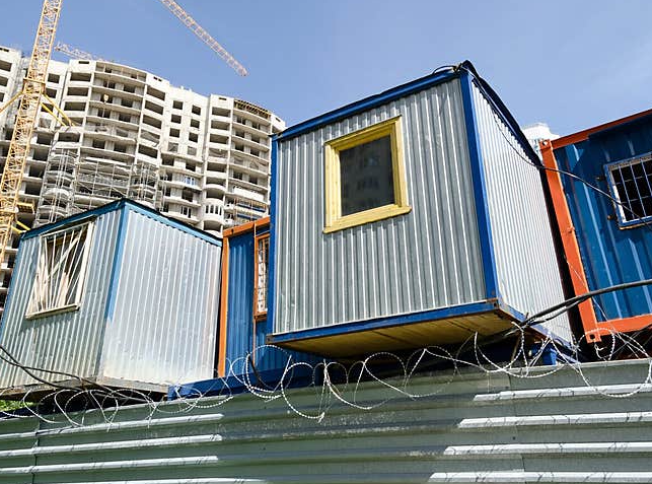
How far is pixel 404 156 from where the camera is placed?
7845 mm

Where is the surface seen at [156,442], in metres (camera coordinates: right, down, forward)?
(-2.84, 3.37, 9.30)

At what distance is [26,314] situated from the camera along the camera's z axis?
1150cm

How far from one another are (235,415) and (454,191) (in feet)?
15.7

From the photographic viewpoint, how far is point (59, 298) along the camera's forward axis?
37.2ft

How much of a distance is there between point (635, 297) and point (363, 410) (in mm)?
4521

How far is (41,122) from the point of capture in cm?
7691

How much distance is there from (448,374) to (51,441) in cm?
790

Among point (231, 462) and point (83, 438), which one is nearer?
point (231, 462)

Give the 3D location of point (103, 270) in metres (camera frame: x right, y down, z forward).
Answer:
(-4.29, 0.55, 10.67)

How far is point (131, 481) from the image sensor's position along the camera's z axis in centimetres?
929

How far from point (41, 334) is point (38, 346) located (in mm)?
240

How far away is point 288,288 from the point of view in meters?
8.09

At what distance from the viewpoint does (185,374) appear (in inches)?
448

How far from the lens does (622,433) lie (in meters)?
6.07

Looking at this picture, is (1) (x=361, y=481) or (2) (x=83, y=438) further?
(2) (x=83, y=438)

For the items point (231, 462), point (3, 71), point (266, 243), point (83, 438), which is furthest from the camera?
point (3, 71)

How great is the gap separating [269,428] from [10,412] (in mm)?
7217

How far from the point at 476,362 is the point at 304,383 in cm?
275

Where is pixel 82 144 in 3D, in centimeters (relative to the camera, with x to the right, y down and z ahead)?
(-3326, -1333, 7529)

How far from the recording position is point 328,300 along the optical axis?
7.66 m

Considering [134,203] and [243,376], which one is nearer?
[243,376]

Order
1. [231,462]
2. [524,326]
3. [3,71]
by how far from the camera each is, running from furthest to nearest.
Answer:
[3,71]
[231,462]
[524,326]
